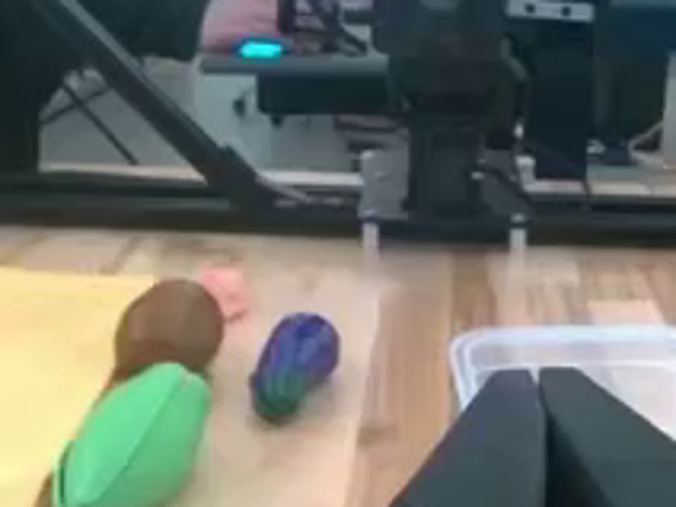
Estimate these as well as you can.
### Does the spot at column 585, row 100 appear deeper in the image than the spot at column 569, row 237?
yes

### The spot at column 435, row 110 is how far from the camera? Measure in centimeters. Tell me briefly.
74.5 cm from the camera.

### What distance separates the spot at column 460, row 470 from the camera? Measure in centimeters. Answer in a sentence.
It's about 8.0 cm away.

